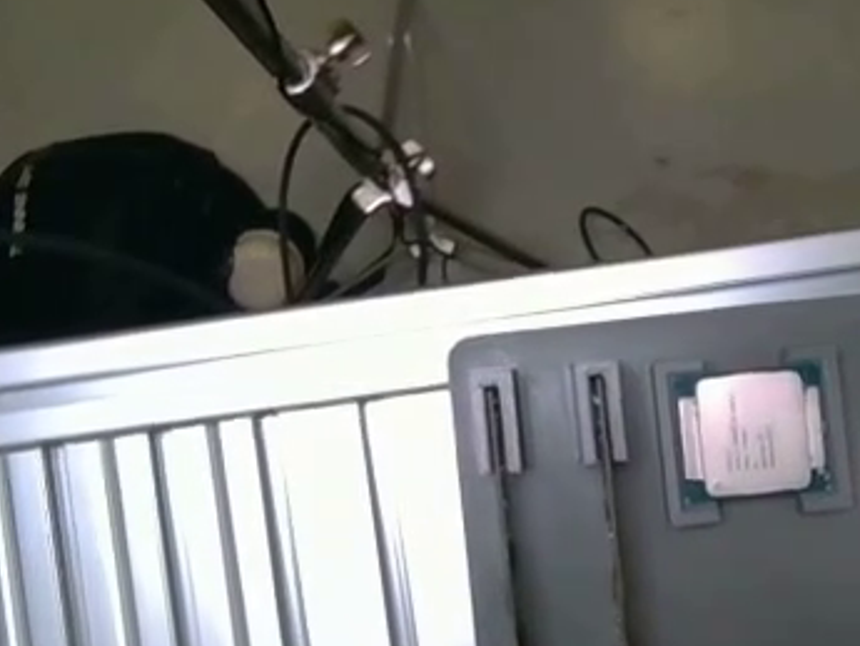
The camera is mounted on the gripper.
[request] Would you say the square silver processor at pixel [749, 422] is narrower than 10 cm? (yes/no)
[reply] Yes
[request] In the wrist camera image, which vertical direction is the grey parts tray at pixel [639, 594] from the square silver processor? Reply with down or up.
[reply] down
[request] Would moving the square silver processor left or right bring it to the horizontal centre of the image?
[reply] left
